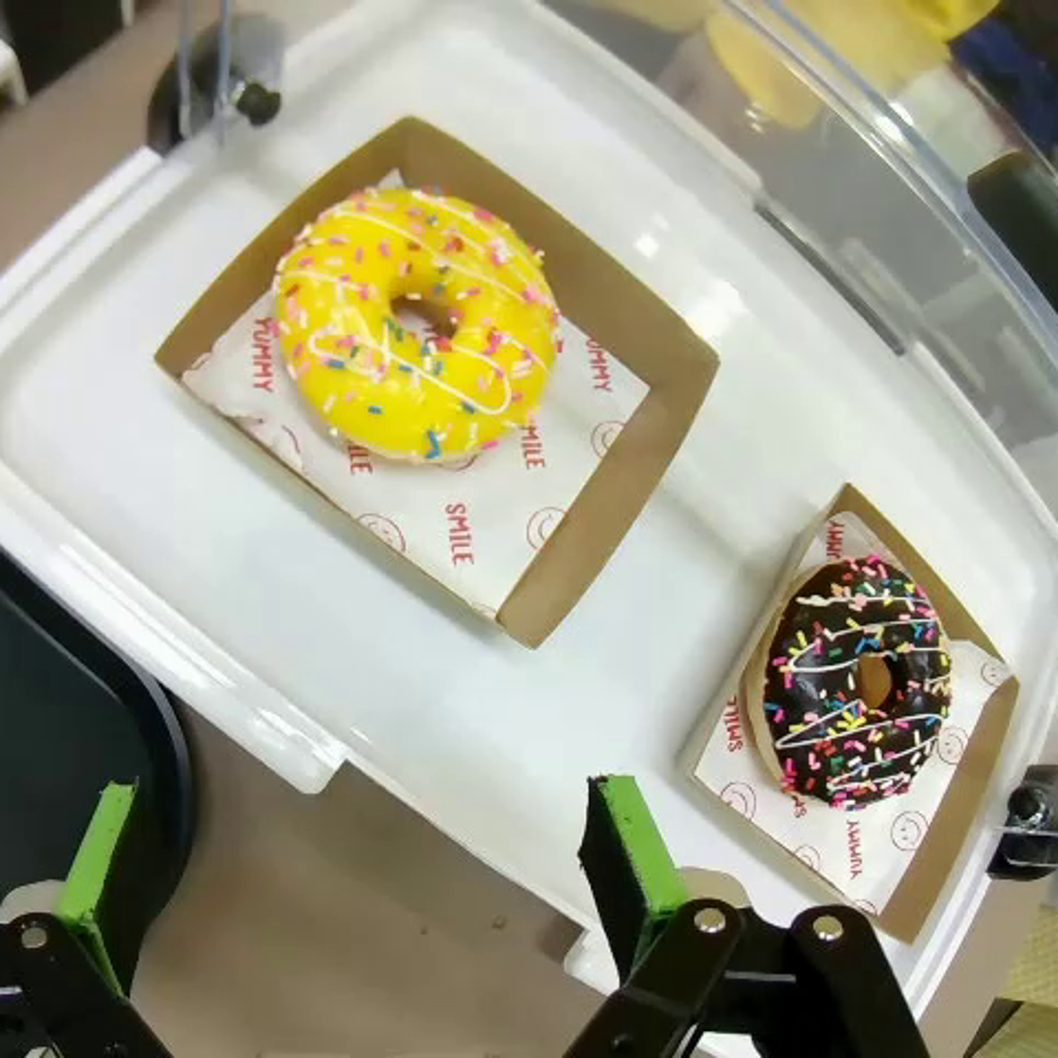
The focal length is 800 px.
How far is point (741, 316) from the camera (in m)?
0.312
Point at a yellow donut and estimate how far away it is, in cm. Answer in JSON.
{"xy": [408, 395], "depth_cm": 23.2}
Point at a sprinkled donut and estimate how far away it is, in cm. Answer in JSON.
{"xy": [849, 695], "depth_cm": 24.8}
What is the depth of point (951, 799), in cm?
28.0
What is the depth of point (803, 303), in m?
0.322
